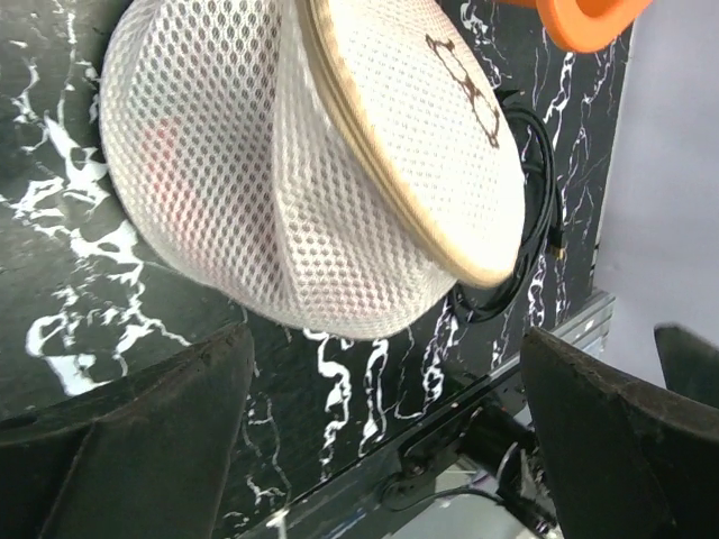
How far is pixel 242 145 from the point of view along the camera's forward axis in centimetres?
18.4

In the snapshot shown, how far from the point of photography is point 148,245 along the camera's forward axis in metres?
0.249

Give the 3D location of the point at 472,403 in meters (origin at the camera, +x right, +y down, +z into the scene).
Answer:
(0.117, 0.138, 0.492)

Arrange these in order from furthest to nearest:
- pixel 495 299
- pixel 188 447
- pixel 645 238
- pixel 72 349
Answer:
pixel 645 238, pixel 495 299, pixel 72 349, pixel 188 447

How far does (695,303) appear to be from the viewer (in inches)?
21.28

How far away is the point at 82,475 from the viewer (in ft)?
0.229

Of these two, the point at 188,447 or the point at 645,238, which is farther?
the point at 645,238

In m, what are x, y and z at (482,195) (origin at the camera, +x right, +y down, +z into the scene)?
(0.048, -0.029, 0.188)

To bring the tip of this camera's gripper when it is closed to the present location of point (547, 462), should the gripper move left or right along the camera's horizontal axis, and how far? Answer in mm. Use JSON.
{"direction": "right", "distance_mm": 40}

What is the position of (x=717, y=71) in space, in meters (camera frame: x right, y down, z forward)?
(0.354, -0.197, 0.454)

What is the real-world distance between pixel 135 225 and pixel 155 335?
0.072 meters

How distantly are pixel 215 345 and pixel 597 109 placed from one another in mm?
473

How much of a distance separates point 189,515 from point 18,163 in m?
0.174

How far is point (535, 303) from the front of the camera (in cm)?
51.9

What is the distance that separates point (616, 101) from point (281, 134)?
448 millimetres

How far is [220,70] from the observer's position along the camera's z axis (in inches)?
6.85

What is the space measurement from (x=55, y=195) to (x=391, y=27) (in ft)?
0.524

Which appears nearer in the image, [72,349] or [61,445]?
[61,445]

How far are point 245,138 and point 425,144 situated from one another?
6.7 centimetres

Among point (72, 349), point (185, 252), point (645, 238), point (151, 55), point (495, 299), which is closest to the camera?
point (151, 55)

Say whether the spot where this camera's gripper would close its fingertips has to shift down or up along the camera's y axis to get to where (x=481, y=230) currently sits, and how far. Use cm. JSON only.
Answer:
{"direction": "up", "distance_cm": 3.4}

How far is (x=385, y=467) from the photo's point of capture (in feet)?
1.468

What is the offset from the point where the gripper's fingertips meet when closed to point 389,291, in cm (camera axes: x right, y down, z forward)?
(0.4, -1.0, 4.7)

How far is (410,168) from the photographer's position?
0.514 ft

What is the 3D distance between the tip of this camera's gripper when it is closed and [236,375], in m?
0.045

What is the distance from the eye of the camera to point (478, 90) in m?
0.212

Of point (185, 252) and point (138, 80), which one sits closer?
point (138, 80)
